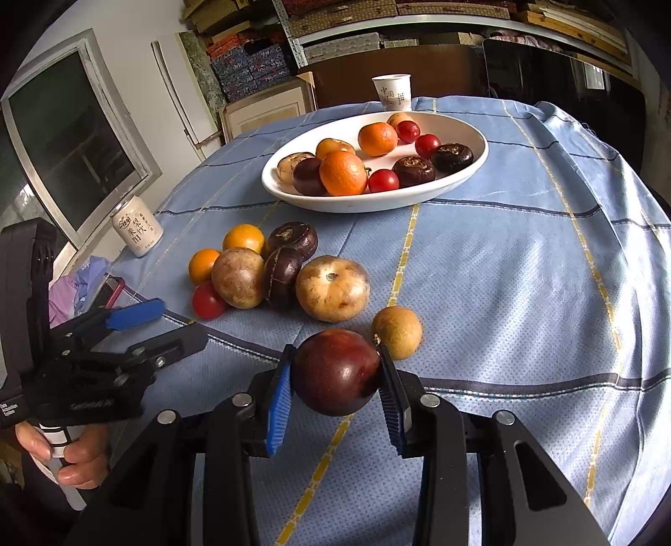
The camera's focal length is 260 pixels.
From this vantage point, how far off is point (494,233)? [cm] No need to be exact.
About 17 centimetres from the camera.
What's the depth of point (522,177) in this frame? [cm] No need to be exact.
Point (522,177) sits about 21 centimetres away.
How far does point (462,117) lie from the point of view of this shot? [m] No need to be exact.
The depth is 0.35 metres.
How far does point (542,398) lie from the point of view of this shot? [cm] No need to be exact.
Approximately 9 centimetres.
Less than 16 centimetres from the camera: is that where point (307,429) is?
yes
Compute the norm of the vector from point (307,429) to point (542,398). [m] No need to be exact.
~0.13 metres
